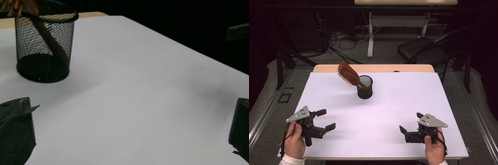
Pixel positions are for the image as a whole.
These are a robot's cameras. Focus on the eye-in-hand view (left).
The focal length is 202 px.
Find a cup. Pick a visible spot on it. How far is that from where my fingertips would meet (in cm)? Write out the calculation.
Where the fingertips would meet: pixel (137, 116), depth ~ 11.2 cm
Cup: pixel (26, 39), depth ~ 26.1 cm
Ahead = object depth - fingertip depth = 26.1 - 11.2 = 14.9 cm
Right of the fingertips ~ -13.0 cm
Down from the fingertips ~ -9.2 cm
Straight-line distance = sqrt(ahead**2 + right**2 + down**2) = sqrt(14.9**2 + (-13.0)**2 + (-9.2)**2) = 21.8 cm
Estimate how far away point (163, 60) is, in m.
0.494
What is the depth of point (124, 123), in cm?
28.1
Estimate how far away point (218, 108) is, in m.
0.382
